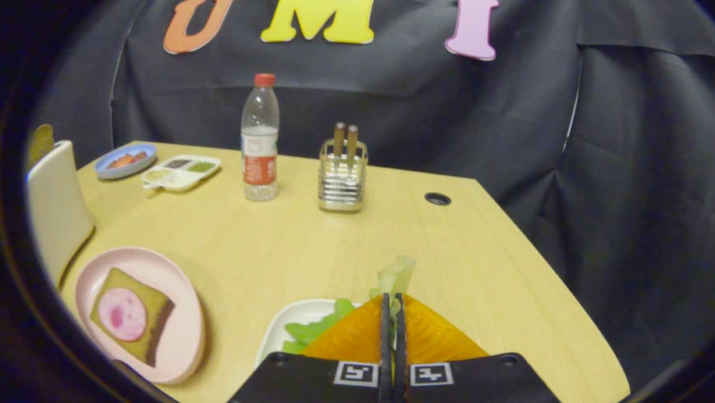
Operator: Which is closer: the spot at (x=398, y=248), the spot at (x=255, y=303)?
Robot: the spot at (x=255, y=303)
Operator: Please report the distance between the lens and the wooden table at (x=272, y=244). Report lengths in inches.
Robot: 13.0 in
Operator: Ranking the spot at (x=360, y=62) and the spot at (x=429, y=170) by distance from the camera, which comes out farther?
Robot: the spot at (x=429, y=170)
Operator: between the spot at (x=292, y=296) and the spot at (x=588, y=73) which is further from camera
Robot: the spot at (x=588, y=73)
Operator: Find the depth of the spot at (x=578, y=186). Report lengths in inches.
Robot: 22.7 in
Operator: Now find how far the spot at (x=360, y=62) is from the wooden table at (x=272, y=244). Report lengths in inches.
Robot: 24.3 in
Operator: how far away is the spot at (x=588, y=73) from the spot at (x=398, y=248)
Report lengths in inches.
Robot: 36.1 in
